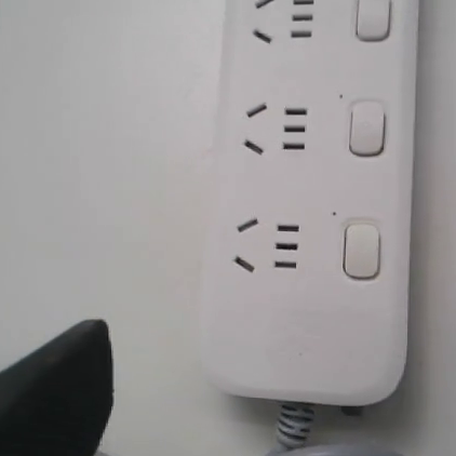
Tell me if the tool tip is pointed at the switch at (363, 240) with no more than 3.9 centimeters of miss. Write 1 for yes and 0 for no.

1

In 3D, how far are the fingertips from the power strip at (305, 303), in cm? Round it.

6 centimeters

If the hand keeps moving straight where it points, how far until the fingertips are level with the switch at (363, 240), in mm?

63 millimeters

